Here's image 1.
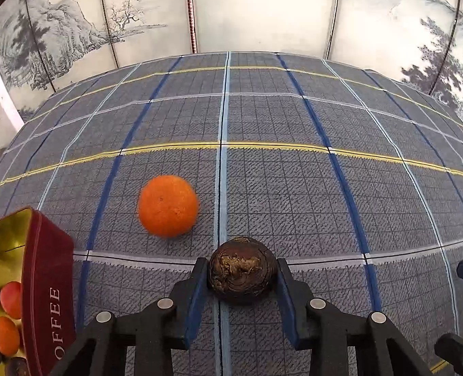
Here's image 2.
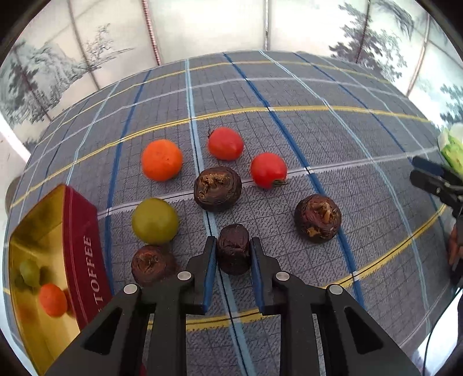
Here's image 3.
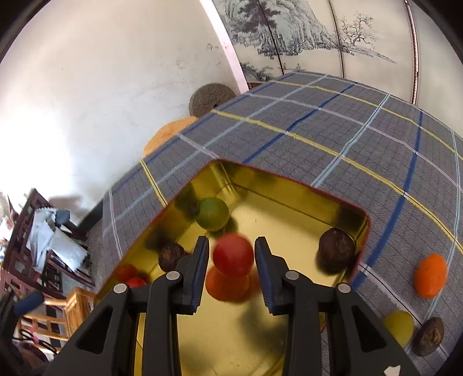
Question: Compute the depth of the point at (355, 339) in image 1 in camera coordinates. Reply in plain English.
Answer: Looking through the camera, the point at (355, 339) in image 1 is about 53 millimeters away.

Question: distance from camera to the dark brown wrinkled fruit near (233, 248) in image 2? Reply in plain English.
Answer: In camera coordinates, the dark brown wrinkled fruit near (233, 248) in image 2 has a depth of 104 millimeters.

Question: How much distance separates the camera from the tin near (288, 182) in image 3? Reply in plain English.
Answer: Measured from the camera, the tin near (288, 182) in image 3 is 147 millimeters away.

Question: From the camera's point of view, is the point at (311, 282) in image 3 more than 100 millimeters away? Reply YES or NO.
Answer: NO.

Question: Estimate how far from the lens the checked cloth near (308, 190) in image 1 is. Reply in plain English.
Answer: The checked cloth near (308, 190) in image 1 lies at roughly 157 millimeters from the camera.

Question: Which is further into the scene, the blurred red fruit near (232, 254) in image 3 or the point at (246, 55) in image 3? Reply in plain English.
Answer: Between the blurred red fruit near (232, 254) in image 3 and the point at (246, 55) in image 3, the greater distance from the camera belongs to the point at (246, 55) in image 3.

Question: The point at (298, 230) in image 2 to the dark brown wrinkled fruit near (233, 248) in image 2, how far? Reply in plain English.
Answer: The vector from the point at (298, 230) in image 2 to the dark brown wrinkled fruit near (233, 248) in image 2 has a length of 62 millimeters.

